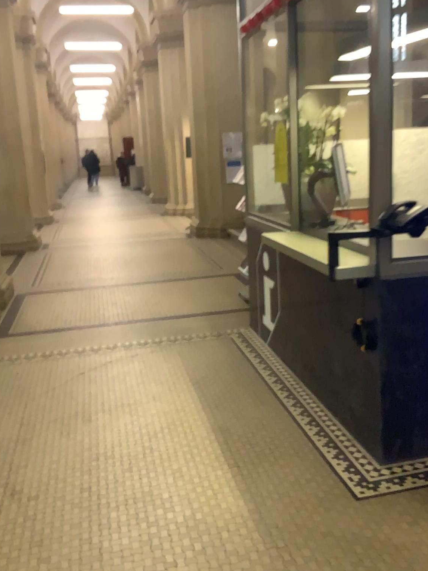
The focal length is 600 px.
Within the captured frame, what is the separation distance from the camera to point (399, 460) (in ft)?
9.65

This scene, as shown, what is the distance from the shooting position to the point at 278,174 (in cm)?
410

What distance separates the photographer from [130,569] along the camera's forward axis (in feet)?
7.56

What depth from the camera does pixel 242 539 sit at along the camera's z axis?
2437 mm

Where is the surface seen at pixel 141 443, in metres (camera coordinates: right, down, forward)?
(-0.38, 0.84, 3.25)

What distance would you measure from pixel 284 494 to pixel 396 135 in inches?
66.3

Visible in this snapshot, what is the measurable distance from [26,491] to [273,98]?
279 centimetres

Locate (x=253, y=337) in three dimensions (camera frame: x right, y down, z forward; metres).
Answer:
(0.32, 0.42, 4.93)

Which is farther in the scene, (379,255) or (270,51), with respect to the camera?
(270,51)

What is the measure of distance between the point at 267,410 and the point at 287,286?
3.11 feet

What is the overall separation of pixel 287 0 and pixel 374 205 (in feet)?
5.34

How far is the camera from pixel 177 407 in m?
3.69

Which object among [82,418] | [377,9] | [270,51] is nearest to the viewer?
[377,9]

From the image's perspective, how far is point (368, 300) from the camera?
113 inches

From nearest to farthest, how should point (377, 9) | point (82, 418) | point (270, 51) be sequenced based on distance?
point (377, 9) < point (82, 418) < point (270, 51)

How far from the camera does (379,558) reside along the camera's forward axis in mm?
2283

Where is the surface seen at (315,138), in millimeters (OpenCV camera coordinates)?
(739, -1073, 4321)

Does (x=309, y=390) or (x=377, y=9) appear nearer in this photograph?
(x=377, y=9)

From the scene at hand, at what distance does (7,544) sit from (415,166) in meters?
2.37

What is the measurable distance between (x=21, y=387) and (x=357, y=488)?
2.37 metres

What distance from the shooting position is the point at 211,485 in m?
2.82

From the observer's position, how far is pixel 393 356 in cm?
285
